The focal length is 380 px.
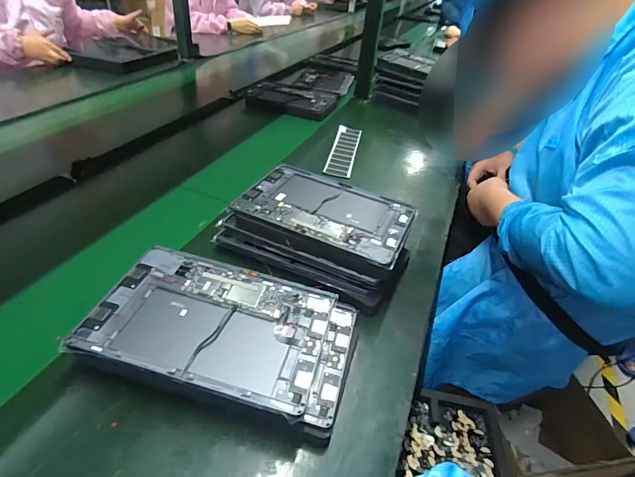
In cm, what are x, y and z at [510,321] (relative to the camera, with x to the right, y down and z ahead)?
(39.8, 17.1, 77.9)

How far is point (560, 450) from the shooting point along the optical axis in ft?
3.661

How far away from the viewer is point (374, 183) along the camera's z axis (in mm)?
837

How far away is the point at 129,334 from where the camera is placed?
409mm

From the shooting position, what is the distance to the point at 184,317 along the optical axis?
437mm

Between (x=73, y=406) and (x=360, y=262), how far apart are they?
37.2cm

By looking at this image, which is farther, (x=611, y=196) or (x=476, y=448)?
(x=476, y=448)

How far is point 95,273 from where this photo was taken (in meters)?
0.555

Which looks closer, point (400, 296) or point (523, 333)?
point (400, 296)

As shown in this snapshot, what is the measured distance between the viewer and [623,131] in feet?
1.552

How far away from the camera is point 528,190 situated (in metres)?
0.694

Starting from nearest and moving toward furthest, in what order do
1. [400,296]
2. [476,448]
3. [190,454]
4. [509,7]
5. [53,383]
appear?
[190,454] → [53,383] → [400,296] → [509,7] → [476,448]

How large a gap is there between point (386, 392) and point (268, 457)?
0.156 m

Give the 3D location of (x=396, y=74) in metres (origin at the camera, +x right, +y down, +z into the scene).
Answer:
(0.256, -0.527, 1.216)

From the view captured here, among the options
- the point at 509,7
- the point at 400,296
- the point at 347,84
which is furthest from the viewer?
the point at 347,84

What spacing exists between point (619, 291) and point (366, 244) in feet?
1.026

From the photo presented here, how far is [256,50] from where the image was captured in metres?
2.119

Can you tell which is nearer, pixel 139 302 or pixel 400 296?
pixel 139 302

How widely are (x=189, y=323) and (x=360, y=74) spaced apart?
1014 mm

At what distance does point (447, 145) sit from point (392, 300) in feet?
2.027

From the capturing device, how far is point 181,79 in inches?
53.13

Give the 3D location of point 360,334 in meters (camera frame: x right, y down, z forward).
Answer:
(0.059, 0.133, 0.519)

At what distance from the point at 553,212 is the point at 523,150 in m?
0.204
